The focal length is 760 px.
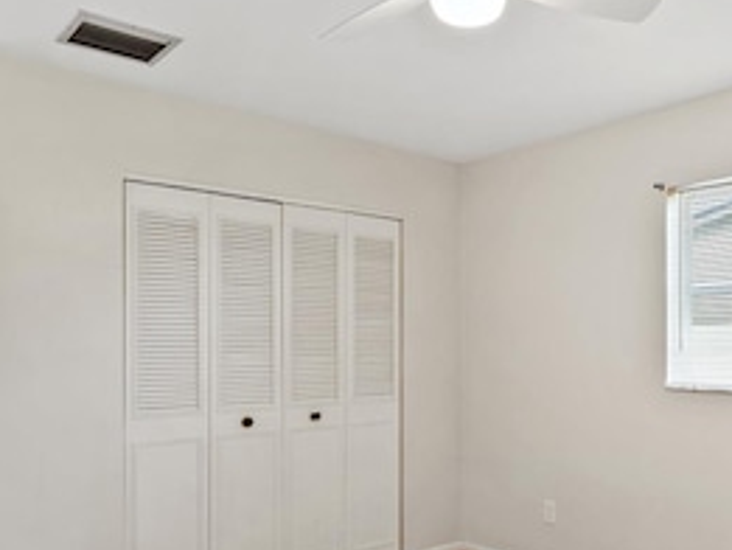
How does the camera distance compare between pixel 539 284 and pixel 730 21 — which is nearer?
pixel 730 21

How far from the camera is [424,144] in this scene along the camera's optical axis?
4313 millimetres

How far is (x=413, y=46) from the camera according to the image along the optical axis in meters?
2.99

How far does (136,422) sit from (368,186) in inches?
67.5

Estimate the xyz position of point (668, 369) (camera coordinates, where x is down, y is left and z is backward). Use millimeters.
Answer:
(437, -1422, -3316)

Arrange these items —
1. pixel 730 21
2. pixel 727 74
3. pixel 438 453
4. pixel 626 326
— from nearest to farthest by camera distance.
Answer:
pixel 730 21 < pixel 727 74 < pixel 626 326 < pixel 438 453

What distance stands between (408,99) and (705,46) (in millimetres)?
1349

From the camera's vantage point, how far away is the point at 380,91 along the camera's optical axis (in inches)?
138

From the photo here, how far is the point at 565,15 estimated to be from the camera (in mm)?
2608

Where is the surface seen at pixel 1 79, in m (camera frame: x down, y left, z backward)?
(-0.72, 1.35, -3.35)

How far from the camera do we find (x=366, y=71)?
3277mm

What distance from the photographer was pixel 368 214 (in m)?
4.30

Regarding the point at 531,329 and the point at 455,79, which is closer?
the point at 455,79

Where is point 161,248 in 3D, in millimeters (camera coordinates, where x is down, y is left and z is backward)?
(-97, 869, -3663)

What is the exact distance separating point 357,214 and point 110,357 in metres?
1.47

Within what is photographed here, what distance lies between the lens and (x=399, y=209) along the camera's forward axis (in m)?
4.42

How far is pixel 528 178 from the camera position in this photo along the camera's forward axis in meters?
4.20

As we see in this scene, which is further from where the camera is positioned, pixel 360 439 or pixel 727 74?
pixel 360 439

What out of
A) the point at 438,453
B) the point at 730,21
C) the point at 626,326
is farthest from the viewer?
the point at 438,453

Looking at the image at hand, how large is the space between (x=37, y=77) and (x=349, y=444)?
219 centimetres

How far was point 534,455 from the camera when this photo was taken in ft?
13.3

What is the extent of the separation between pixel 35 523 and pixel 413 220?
7.88 feet

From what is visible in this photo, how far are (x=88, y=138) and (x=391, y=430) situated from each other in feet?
6.82
